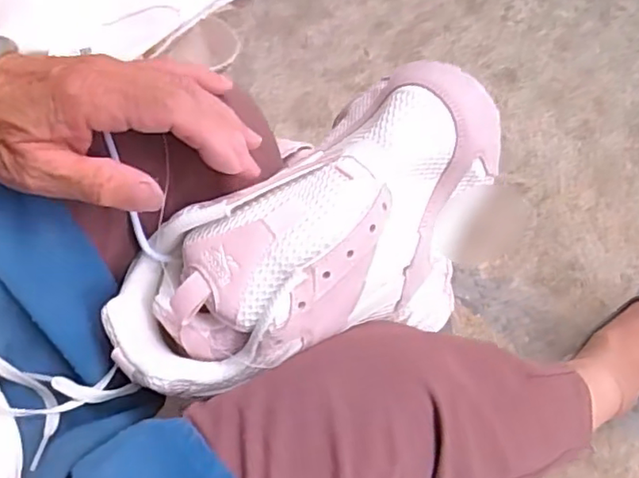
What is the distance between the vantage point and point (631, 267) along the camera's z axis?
2.427 feet

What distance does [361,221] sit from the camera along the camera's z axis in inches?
11.57

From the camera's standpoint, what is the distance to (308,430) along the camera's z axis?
27.8cm

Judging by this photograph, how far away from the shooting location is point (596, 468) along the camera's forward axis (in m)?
0.638

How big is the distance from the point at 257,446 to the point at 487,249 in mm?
515

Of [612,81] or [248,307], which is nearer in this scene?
[248,307]

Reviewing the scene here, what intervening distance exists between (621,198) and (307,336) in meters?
0.626

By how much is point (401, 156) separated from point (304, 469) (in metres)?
0.158

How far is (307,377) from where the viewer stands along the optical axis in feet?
0.967

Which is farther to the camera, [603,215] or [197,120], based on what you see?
[603,215]

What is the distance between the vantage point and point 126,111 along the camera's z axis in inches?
10.65

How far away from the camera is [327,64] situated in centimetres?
87.1

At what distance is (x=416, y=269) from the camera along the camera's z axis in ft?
1.087

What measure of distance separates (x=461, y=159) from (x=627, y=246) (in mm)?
530

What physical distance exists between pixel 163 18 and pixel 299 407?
0.363 metres

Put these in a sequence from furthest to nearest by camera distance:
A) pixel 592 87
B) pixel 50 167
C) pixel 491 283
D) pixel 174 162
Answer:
pixel 592 87, pixel 491 283, pixel 174 162, pixel 50 167

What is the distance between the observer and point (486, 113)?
0.328 m

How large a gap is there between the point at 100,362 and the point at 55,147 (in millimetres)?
127

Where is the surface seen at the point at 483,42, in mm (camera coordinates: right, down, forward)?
(235, -283, 883)

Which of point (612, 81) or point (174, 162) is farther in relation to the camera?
point (612, 81)

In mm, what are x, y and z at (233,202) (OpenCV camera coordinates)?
(-43, -18, 307)

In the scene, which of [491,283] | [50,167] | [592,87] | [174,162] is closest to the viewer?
[50,167]

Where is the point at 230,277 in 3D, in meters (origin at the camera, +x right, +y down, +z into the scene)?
(-0.042, 0.018, 0.291)
